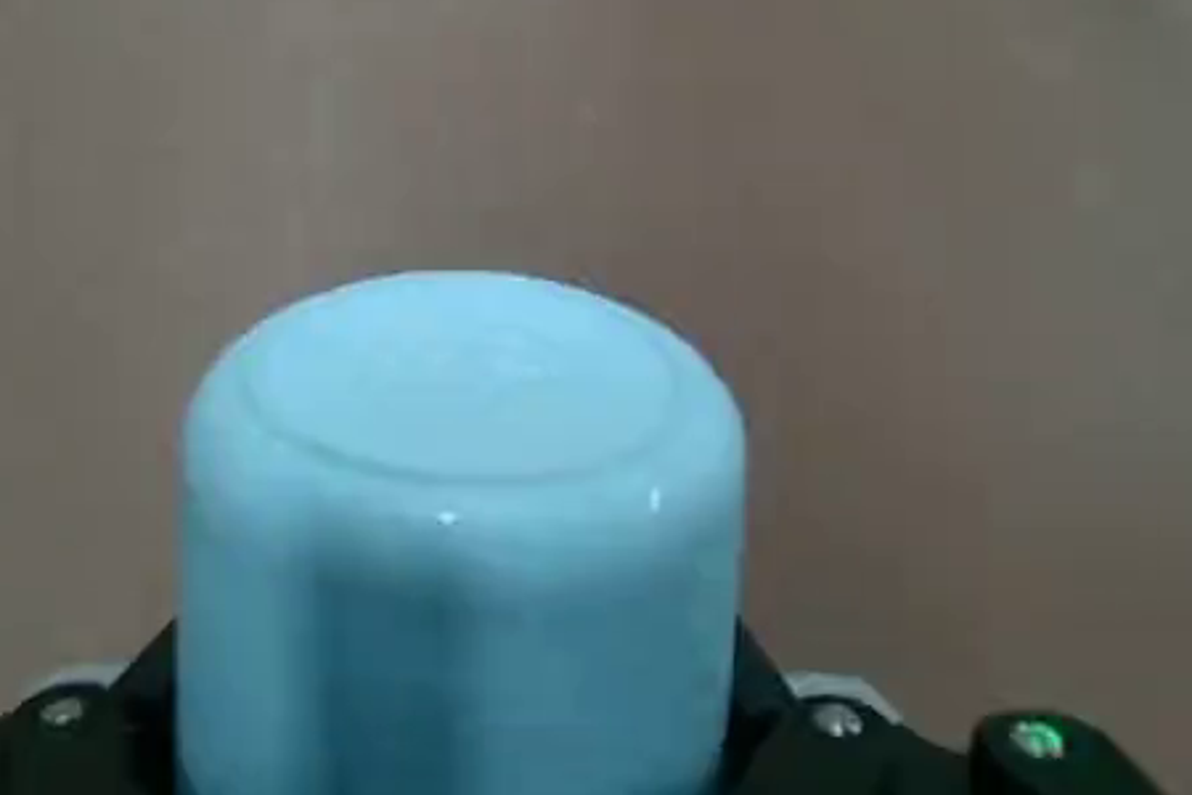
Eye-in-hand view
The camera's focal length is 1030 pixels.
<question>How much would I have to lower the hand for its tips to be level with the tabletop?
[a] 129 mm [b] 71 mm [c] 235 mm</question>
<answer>[c]</answer>
